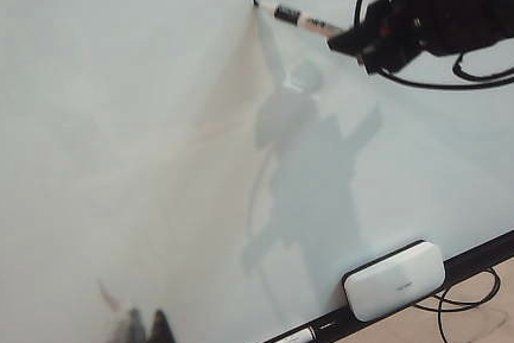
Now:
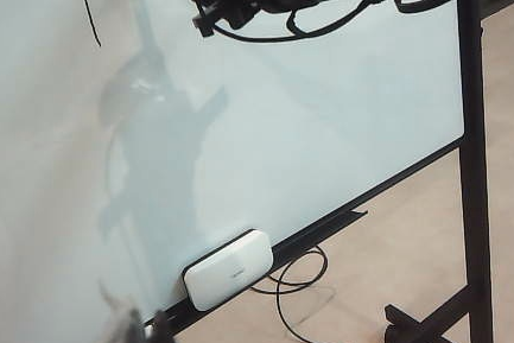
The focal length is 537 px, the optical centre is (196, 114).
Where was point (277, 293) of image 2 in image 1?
[438, 311]
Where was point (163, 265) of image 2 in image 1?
[322, 269]
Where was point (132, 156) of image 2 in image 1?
[293, 154]
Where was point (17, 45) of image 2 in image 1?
[187, 43]
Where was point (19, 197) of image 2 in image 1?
[184, 189]
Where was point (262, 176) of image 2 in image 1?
[435, 183]
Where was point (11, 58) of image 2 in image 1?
[181, 55]
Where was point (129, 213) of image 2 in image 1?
[289, 212]
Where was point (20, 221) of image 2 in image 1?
[185, 212]
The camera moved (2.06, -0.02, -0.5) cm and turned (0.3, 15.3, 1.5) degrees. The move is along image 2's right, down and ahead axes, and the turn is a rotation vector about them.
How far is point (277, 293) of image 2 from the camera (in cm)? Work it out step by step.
Match in image 1: (438, 311)
Lens distortion: small
With the camera's turn undone = (438, 311) rotated by (-0.3, -15.3, -1.5) degrees = (286, 295)
Shift in x = 286 - 277 = 9 px, too small to triangulate
Estimated depth ~ 166.1 cm
